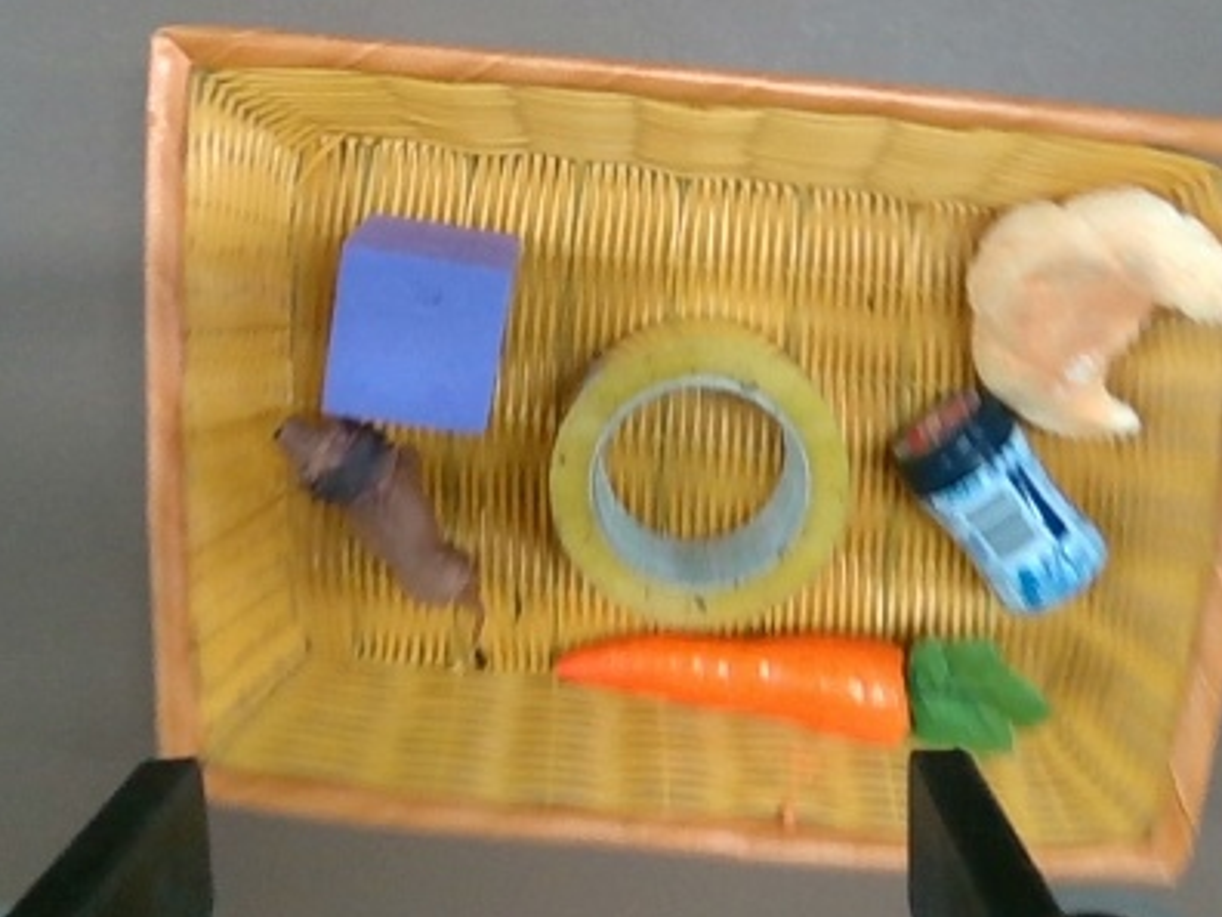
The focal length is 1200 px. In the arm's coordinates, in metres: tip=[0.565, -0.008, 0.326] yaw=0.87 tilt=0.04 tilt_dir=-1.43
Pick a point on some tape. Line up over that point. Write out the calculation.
Tape: pixel (702, 470)
Where the gripper would land: (624, 388)
Gap right in the picture ≈ 0.030 m
Gap up in the picture ≈ -0.044 m
Picture right, in the arm's axes = (cos(yaw), sin(yaw)) = (cos(0.87), sin(0.87)) = (0.645, 0.764)
Picture up, in the arm's axes = (-sin(yaw), cos(yaw)) = (-0.764, 0.645)
Move = gap right × picture right + gap up × picture up = 0.030 × (0.645, 0.764) + (-0.044) × (-0.764, 0.645) = (0.053, -0.005) m
New position = tip + move = (0.565, -0.008) + (0.053, -0.005) = (0.618, -0.013) m
Length of the move = √(0.053² + (-0.005)²) = 0.053 m
Lined up before moving (within 0.02 m)? 0.053 ≥ 0.02, so no
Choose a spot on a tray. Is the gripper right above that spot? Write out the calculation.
Tray: pixel (695, 87)
Where the gripper would land: (624, 388)
Gap right in the picture ≈ 0.026 m
Gap up in the picture ≈ 0.106 m
Picture right, in the arm's axes = (cos(yaw), sin(yaw)) = (cos(0.87), sin(0.87)) = (0.645, 0.764)
Picture up, in the arm's axes = (-sin(yaw), cos(yaw)) = (-0.764, 0.645)
Move = gap right × picture right + gap up × picture up = 0.026 × (0.645, 0.764) + 0.106 × (-0.764, 0.645) = (-0.064, 0.088) m
New position = tip + move = (0.565, -0.008) + (-0.064, 0.088) = (0.501, 0.080) m
Length of the move = √((-0.064)² + 0.088²) = 0.109 m
Lined up (within 0.02 m)? 0.109 ≥ 0.02, so no
